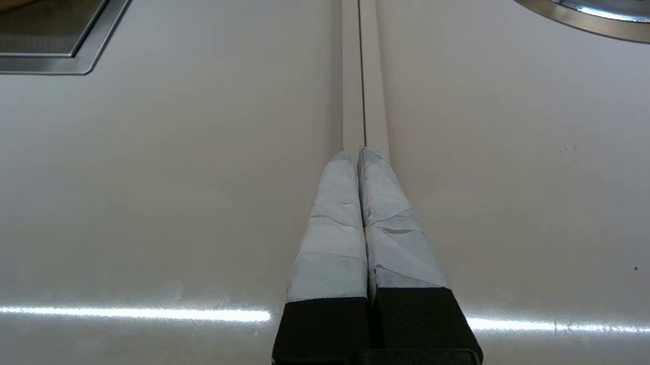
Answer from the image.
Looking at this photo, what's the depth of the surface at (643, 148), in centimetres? Maybe 28.0 cm.
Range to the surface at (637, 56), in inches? Depth: 13.7 in.
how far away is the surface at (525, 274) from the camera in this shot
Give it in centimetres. Maybe 22.1 cm.
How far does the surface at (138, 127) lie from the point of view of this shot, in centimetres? The camera is 27.2 cm from the surface at (138, 127).
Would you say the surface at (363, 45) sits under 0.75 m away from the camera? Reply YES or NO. YES
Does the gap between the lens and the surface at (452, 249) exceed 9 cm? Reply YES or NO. YES
